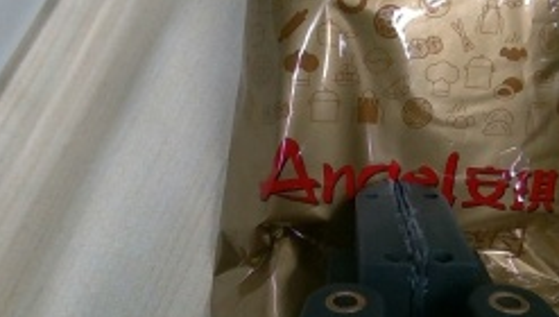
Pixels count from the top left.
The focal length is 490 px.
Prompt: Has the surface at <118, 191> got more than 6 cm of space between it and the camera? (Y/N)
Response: Y

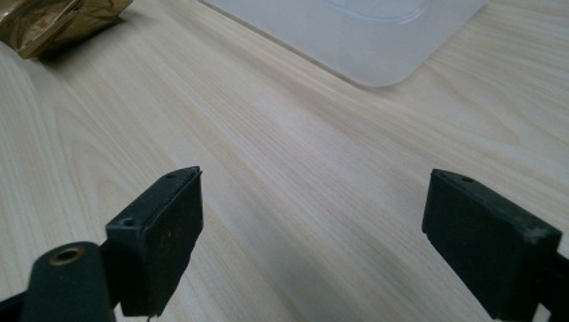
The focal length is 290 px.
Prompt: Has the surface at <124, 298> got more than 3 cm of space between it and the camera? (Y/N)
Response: Y

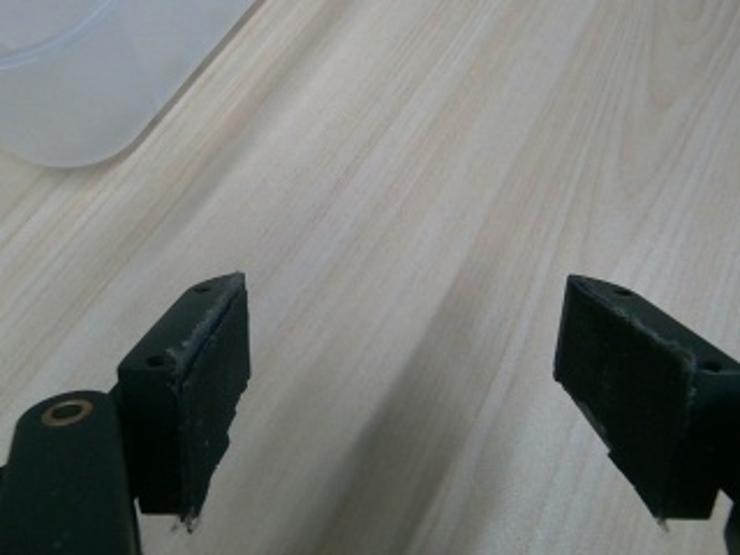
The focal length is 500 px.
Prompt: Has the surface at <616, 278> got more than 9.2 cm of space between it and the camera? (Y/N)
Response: Y

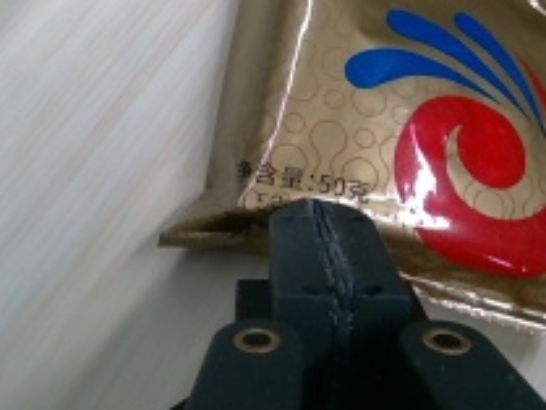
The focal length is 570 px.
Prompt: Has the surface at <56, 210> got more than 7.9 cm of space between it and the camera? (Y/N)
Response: Y

